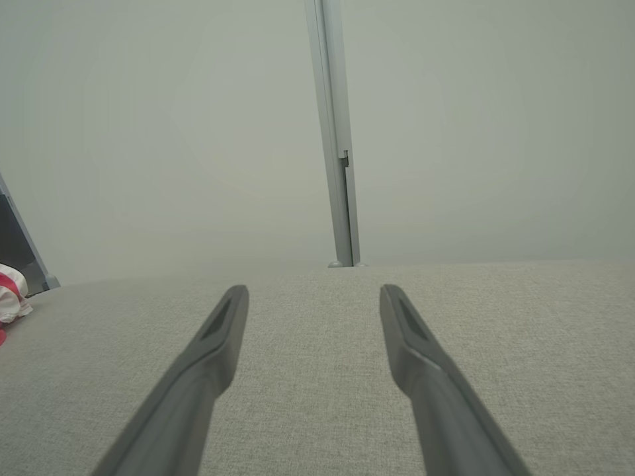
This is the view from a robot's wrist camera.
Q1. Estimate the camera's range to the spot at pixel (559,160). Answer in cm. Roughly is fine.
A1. Approximately 62 centimetres.

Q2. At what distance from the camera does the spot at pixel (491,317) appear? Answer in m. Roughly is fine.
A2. The camera is 0.31 metres from the spot at pixel (491,317).

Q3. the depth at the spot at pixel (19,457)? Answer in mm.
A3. 223 millimetres, roughly.

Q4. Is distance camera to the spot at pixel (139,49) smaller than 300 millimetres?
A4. nope

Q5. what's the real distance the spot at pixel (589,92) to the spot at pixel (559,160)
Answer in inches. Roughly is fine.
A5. It's about 5 inches.

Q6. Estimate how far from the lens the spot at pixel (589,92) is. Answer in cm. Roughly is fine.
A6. Roughly 58 centimetres from the viewpoint.

